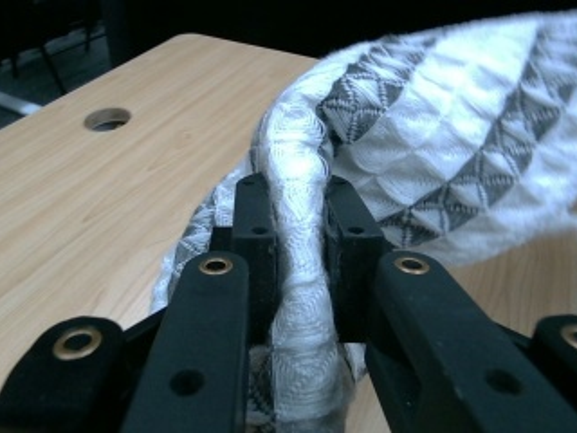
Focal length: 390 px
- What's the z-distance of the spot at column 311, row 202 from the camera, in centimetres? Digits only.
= 9.8
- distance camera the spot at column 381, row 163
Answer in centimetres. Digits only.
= 12.3
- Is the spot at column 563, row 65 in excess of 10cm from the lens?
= Yes.
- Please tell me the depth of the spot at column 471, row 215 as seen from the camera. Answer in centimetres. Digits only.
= 12.7
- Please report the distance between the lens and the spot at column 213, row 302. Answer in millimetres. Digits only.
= 65
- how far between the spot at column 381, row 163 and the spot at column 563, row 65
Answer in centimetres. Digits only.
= 7.5
